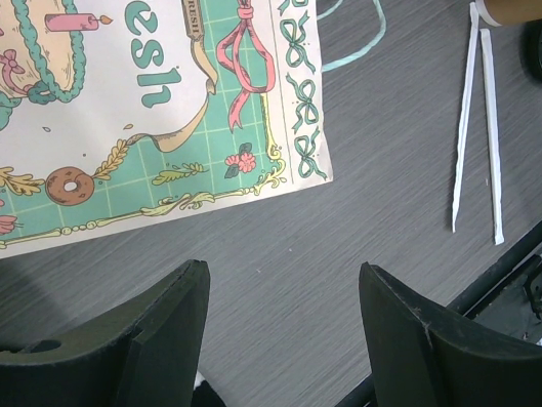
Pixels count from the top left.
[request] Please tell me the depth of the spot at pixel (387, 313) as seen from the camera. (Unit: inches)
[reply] 4.2 inches
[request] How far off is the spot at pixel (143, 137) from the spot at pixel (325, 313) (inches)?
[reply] 10.1 inches
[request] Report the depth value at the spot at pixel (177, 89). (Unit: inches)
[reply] 8.4 inches
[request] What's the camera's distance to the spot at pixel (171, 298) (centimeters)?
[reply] 10.5 centimeters
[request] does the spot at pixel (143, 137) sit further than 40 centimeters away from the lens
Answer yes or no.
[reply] no
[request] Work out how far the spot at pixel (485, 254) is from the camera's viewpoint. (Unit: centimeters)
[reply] 46.0 centimeters
